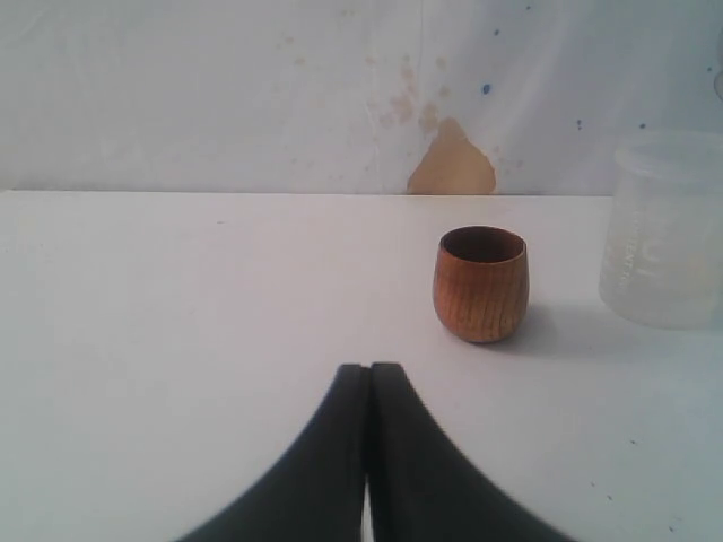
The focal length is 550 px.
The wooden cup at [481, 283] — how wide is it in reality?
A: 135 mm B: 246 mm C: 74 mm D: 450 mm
C: 74 mm
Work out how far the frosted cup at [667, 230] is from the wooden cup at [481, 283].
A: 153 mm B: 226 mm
A: 153 mm
